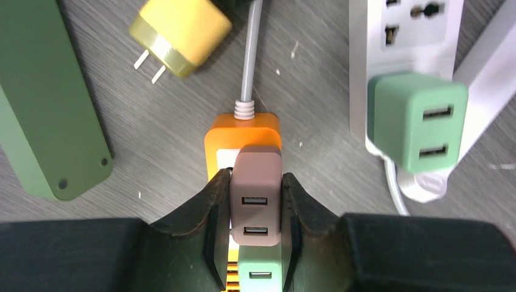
To grasp the plug seen at x=418, y=101, the gripper must open about 0.05 m.
The depth at the plug seen at x=418, y=101 is 0.11 m.
